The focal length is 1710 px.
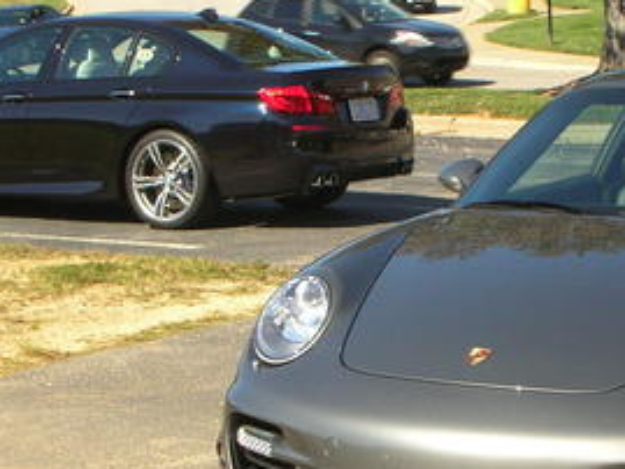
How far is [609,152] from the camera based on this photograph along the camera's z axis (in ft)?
19.8

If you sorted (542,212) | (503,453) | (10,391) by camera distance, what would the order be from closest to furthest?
(503,453), (542,212), (10,391)

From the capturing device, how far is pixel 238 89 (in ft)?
41.2

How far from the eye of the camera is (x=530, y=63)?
115 ft

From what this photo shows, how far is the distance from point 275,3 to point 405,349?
2514 centimetres

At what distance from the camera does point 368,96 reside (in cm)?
1291

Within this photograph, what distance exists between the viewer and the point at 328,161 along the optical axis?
12.6 meters

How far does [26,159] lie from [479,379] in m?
9.10

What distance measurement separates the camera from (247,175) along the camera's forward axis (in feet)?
41.2

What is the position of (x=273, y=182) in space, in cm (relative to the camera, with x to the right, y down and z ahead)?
(-29, -38, 1251)

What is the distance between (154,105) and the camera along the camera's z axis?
12751mm

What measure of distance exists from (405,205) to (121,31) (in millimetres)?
2800

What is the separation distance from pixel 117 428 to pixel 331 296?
6.36 feet

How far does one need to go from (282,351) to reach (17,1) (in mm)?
55122

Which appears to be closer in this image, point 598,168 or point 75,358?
point 598,168

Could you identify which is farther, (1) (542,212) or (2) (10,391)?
(2) (10,391)

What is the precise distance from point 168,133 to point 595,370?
334 inches

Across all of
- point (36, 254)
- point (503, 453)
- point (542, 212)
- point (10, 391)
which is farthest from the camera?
point (36, 254)

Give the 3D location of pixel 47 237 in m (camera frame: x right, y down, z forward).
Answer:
(-1.93, 0.03, 12.58)

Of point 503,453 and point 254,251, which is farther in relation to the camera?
point 254,251

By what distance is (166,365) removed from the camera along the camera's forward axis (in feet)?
26.2

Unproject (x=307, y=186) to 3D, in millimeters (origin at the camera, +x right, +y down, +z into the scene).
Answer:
(-33, -346, 12533)

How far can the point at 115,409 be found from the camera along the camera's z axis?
714 centimetres
